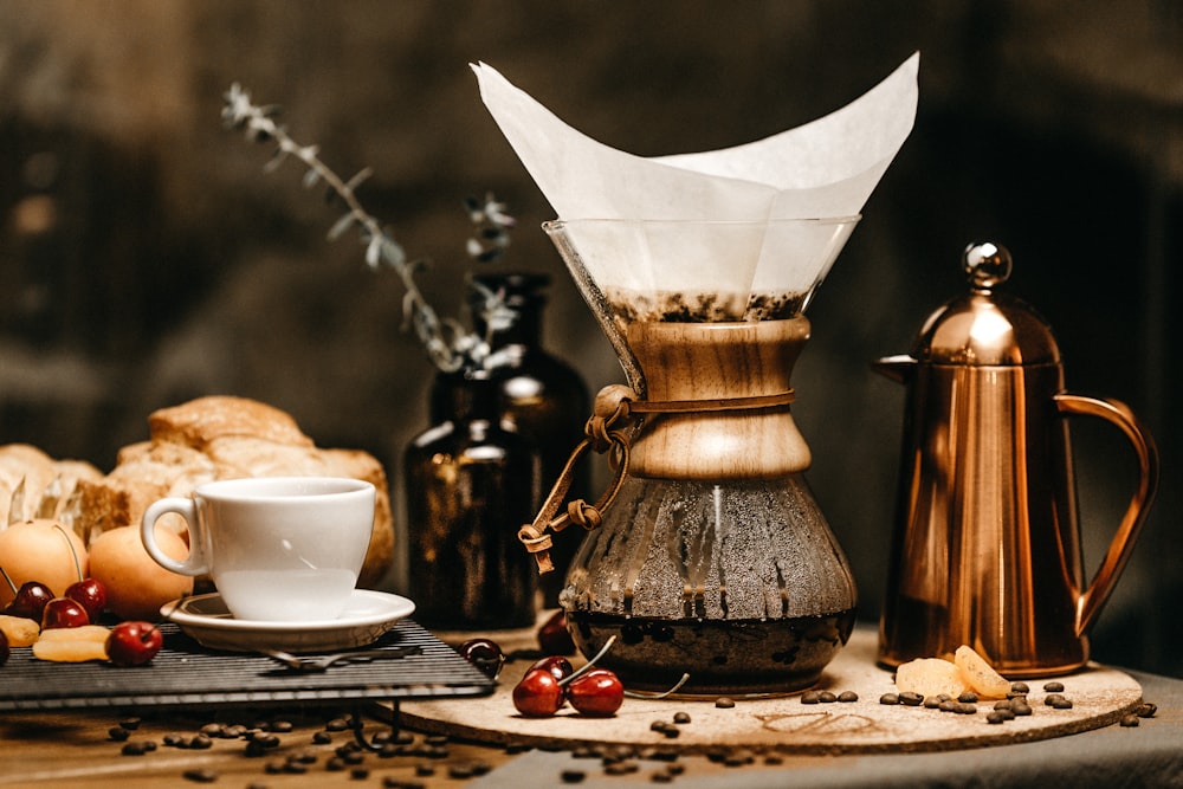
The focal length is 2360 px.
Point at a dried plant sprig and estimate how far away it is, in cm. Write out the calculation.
Location: (383, 244)
Endpoints: (227, 92), (495, 331)
Span in the image = √((495 − 227)² + (331 − 92)²) = 359 px
Real span ≈ 19.9 cm
Distance from the camera = focal length × real span ÷ span in the image = 2360 × 19.9 ÷ 359 = 130.8 cm
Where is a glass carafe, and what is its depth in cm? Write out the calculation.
Location: (709, 471)
Endpoints: (698, 222), (719, 691)
Span in the image = √((719 − 698)² + (691 − 222)²) = 469 px
Real span ≈ 21.0 cm
Distance from the camera = focal length × real span ÷ span in the image = 2360 × 21.0 ÷ 469 = 105.7 cm
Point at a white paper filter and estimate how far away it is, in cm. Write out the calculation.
Location: (717, 188)
Endpoints: (550, 202), (873, 188)
Span in the image = √((873 − 550)² + (202 − 188)²) = 323 px
Real span ≈ 14.5 cm
Distance from the camera = focal length × real span ÷ span in the image = 2360 × 14.5 ÷ 323 = 105.9 cm
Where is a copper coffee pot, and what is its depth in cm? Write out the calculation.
Location: (996, 489)
Endpoints: (989, 244), (1003, 673)
Span in the image = √((1003 − 989)² + (673 − 244)²) = 429 px
Real span ≈ 20.2 cm
Distance from the camera = focal length × real span ÷ span in the image = 2360 × 20.2 ÷ 429 = 111.1 cm
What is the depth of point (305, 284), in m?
1.406
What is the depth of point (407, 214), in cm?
141.8
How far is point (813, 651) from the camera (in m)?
1.058
